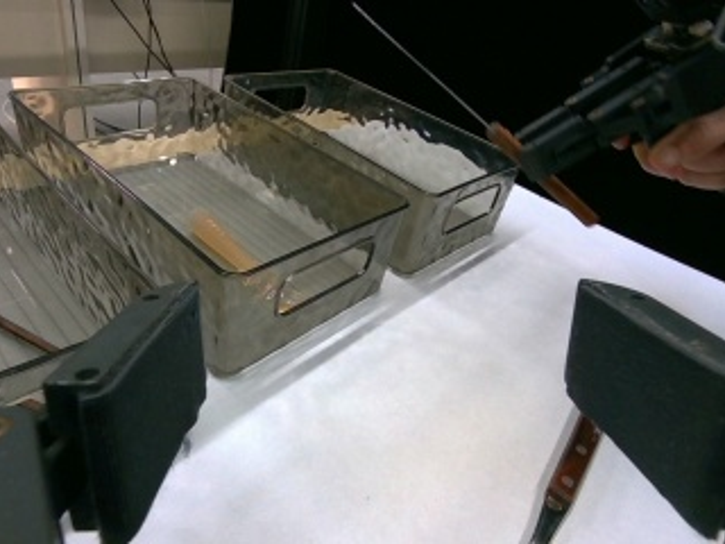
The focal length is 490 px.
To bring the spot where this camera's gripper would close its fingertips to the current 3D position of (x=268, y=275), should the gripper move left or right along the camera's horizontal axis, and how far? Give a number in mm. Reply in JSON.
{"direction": "left", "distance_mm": 54}

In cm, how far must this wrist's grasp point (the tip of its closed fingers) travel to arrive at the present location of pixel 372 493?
16.3

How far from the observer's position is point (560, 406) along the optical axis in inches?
12.51

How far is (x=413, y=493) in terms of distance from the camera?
246mm

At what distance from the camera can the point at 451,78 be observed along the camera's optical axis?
118.6 centimetres

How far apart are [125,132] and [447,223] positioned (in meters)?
0.290

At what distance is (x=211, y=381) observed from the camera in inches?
10.78

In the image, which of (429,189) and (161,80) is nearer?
(161,80)

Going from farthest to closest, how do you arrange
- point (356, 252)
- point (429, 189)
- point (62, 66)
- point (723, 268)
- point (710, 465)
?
point (62, 66) > point (723, 268) > point (429, 189) > point (356, 252) > point (710, 465)

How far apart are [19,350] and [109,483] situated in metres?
0.242

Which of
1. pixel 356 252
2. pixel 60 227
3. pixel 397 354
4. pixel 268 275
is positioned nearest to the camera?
pixel 268 275

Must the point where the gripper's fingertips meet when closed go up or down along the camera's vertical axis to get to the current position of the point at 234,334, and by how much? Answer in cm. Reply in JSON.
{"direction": "down", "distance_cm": 2.5}

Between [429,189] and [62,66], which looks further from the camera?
[62,66]

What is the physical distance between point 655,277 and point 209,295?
1.436ft

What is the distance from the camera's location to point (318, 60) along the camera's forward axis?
1.369 meters

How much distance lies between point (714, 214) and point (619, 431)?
3.684ft

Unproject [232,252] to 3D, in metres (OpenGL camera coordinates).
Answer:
(-0.094, 0.014, -0.353)

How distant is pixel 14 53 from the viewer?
123.3cm

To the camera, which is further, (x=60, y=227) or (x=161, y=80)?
(x=161, y=80)

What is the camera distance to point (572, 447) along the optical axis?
280 mm

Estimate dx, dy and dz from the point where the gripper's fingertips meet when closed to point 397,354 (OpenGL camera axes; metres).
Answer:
(0.016, -0.047, -0.211)

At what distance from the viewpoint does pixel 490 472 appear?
0.266 meters

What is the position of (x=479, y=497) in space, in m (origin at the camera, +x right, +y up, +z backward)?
(0.060, -0.115, -0.252)

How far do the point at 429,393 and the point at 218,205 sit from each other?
0.243 m

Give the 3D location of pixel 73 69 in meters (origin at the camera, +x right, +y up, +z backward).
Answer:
(-0.823, 0.578, -1.366)

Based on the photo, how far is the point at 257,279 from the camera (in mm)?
244

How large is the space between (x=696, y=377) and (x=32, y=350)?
0.293m
